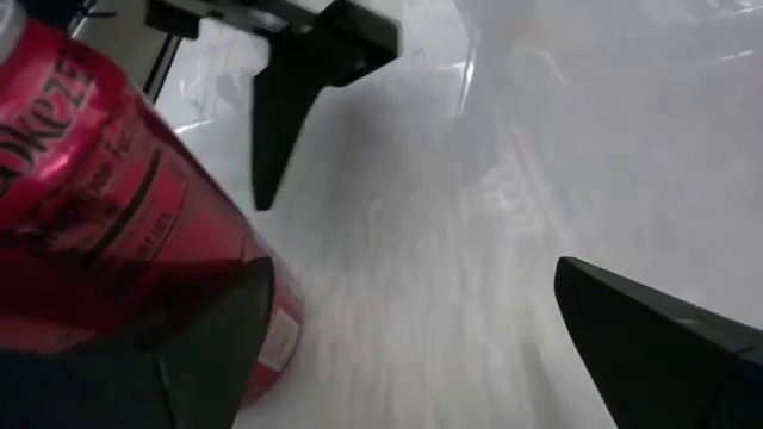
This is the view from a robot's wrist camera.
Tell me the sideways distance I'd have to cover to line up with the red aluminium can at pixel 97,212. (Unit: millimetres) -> 65 millimetres left
